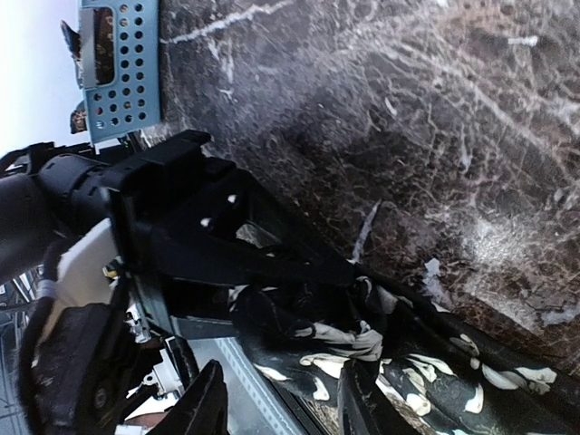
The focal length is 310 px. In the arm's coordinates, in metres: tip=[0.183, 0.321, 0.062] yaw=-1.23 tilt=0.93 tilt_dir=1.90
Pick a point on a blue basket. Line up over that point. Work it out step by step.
Blue basket: at (121, 106)
Where the gripper would land: (318, 353)
Error right in the image ≈ -0.290 m
Error up in the image ≈ 0.075 m
Image right, in the arm's axes = (cos(yaw), sin(yaw)) = (cos(-1.23), sin(-1.23)) = (0.334, -0.942)
Image up, in the arm's axes = (-sin(yaw), cos(yaw)) = (0.942, 0.334)
Move = error right · image right + error up · image up = -0.290 · (0.334, -0.942) + 0.075 · (0.942, 0.334) = (-0.026, 0.298) m
New position = tip + move = (0.183, 0.321) + (-0.026, 0.298) = (0.157, 0.619) m
Distance to move = √((-0.026)² + 0.298²) = 0.299 m
Already lined up (within 0.02 m)? 0.299 ≥ 0.02, so no
